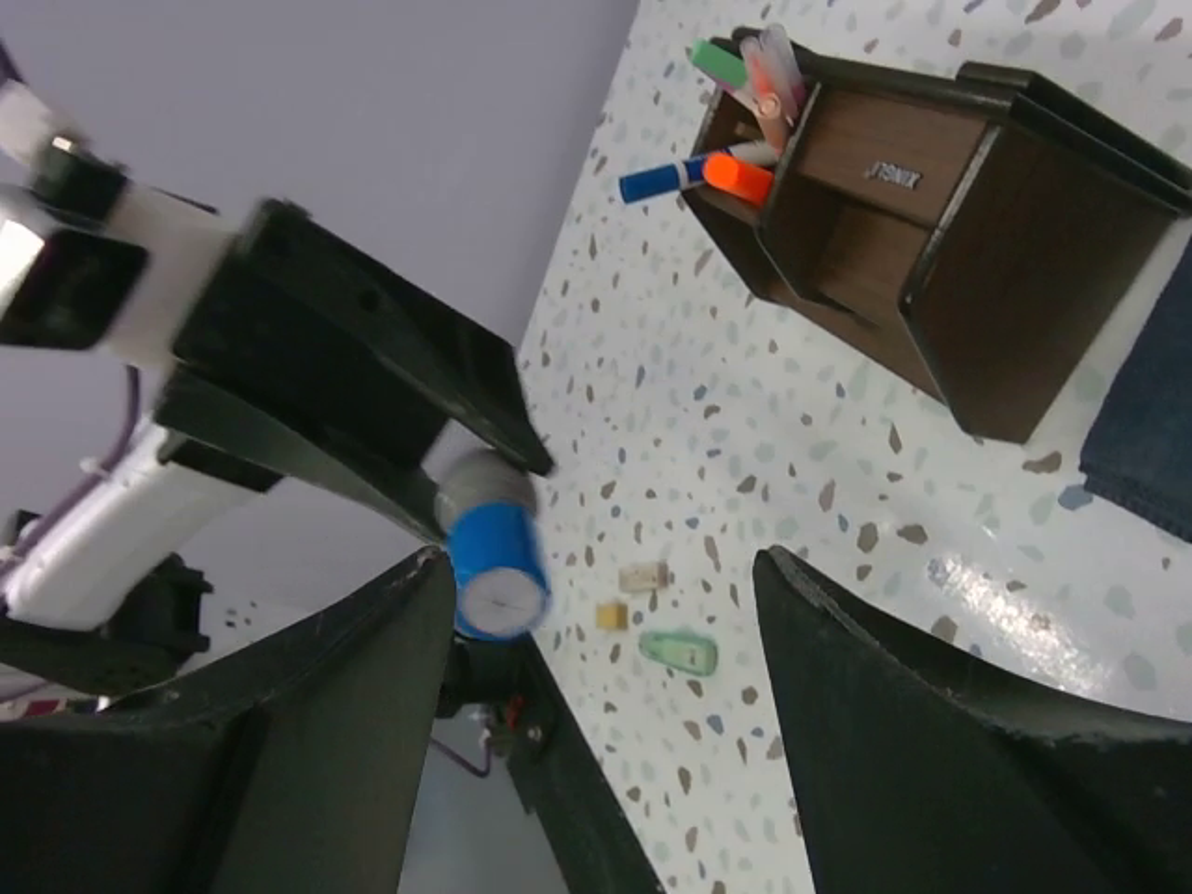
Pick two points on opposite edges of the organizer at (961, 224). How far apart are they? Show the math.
Actual size ≈ 16.8 cm
Edges: (802, 122), (1105, 318)
Size in the image = √((1105 - 802)² + (318 - 122)²) = 361 px
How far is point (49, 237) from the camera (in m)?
0.208
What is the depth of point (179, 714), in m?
0.061
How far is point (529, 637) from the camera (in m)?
0.774
